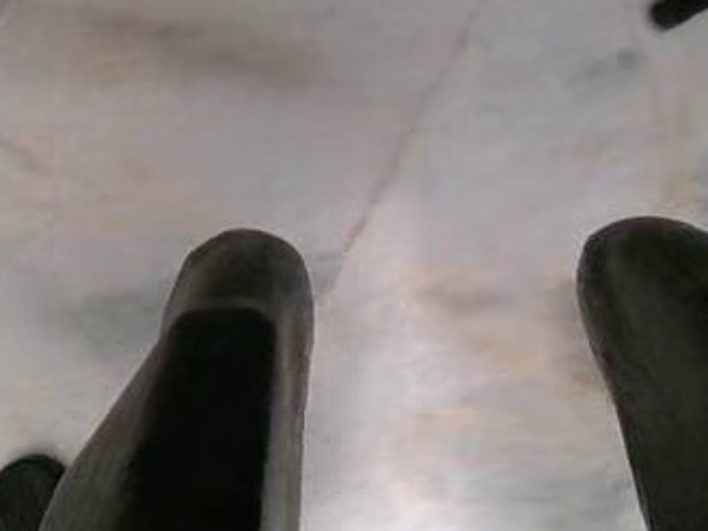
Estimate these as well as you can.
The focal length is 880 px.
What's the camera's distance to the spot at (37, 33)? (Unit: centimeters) 65.4 cm
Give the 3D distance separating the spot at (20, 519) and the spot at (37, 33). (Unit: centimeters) 36.3 cm
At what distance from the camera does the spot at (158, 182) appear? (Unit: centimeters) 65.2 cm
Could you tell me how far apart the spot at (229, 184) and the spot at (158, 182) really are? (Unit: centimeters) 5.4 cm
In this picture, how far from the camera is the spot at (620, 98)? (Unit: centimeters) 66.8 cm
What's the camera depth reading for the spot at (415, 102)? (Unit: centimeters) 66.2 cm
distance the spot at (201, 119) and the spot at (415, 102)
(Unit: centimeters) 16.4 cm
